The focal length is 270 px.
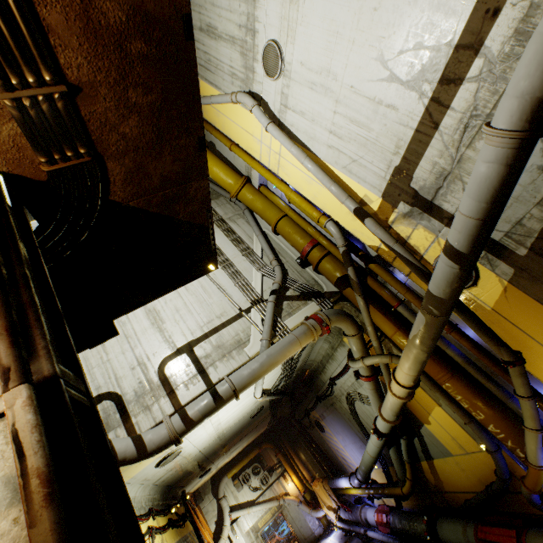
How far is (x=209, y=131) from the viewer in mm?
10281

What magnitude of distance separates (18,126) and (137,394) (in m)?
6.06

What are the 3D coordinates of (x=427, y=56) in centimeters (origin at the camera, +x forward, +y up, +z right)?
(431, 342, 247)

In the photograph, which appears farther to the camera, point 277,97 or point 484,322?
point 277,97

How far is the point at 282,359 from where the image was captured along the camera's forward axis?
6.88 meters

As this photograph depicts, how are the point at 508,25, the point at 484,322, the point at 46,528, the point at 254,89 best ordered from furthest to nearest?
the point at 254,89 > the point at 484,322 > the point at 508,25 > the point at 46,528

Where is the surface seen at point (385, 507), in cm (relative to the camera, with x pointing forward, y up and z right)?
(1170, -1019, 492)

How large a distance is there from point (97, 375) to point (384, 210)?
7946 mm

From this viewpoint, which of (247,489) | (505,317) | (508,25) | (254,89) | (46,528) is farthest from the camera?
(247,489)

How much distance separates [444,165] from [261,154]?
570cm

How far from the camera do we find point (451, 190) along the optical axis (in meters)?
4.89

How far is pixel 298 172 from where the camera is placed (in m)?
7.93

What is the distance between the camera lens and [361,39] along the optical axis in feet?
16.3

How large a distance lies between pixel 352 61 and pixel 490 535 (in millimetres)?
11071

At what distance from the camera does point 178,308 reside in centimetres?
806

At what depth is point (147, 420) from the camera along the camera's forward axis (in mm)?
6203

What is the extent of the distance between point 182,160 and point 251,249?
6.27 m

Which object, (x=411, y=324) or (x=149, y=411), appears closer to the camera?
(x=149, y=411)

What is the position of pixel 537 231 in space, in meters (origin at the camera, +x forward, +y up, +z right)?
(4.18, 0.62, 4.10)

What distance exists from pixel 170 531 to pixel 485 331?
12.8m

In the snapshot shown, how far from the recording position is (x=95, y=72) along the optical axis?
2.33 m

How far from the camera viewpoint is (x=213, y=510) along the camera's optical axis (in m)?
18.8

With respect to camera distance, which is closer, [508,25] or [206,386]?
[508,25]
